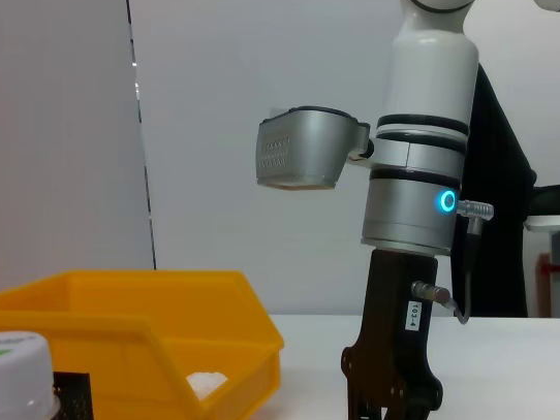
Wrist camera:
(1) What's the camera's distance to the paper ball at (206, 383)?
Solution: approximately 47.2 cm
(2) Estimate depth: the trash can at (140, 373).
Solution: approximately 41.9 cm
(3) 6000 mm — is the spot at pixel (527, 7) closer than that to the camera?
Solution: yes
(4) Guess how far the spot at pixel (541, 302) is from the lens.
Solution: approximately 242.9 cm
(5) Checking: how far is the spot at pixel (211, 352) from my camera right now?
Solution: approximately 53.5 cm
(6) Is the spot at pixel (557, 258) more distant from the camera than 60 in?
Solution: yes
